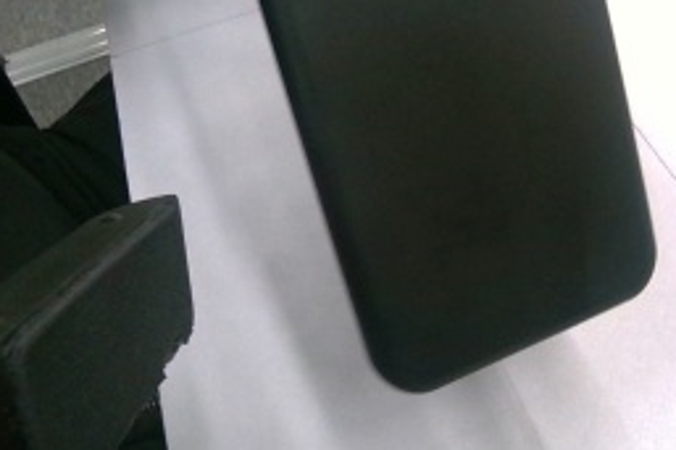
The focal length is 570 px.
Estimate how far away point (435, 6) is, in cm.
11.9
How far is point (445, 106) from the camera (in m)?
0.122
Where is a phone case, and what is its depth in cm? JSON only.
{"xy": [453, 122], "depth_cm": 12.2}
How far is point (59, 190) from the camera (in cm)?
28.1
